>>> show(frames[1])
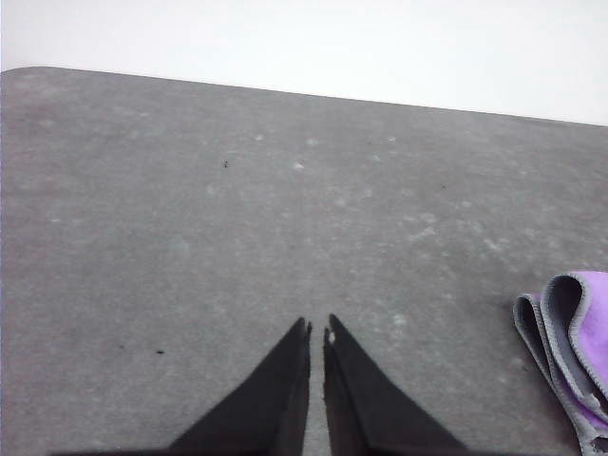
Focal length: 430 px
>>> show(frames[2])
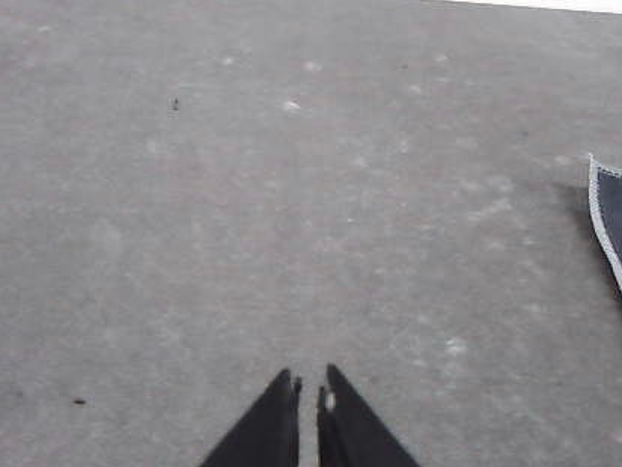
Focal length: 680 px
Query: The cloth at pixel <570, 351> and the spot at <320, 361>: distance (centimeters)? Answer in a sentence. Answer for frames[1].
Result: Between the cloth at pixel <570, 351> and the spot at <320, 361>, the distance is 21.8 cm.
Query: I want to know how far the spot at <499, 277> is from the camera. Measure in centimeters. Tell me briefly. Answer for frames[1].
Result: The depth at the spot at <499, 277> is 35.1 cm.
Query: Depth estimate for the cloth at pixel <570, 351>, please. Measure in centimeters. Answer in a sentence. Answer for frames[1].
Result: The camera sees the cloth at pixel <570, 351> at a depth of 26.6 cm.
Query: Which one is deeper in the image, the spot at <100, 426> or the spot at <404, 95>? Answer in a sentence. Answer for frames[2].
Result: Of the pair the spot at <404, 95> and the spot at <100, 426>, the one farther out is the spot at <404, 95>.
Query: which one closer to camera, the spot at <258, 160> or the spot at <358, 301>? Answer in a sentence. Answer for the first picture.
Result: Between the spot at <258, 160> and the spot at <358, 301>, the one closer to the camera is the spot at <358, 301>.
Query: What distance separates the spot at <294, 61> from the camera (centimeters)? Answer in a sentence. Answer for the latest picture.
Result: Measured from the camera, the spot at <294, 61> is 54.0 cm away.
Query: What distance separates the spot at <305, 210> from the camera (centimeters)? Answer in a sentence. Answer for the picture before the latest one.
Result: The range from the camera to the spot at <305, 210> is 40.3 cm.
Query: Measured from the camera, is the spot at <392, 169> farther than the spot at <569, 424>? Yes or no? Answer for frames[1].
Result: Yes
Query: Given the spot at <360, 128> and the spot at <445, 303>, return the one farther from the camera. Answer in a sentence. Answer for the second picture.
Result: Looking at the spot at <360, 128> and the spot at <445, 303>, the one further back is the spot at <360, 128>.
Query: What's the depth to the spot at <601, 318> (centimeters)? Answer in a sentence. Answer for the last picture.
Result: Measured from the camera, the spot at <601, 318> is 31.9 cm away.
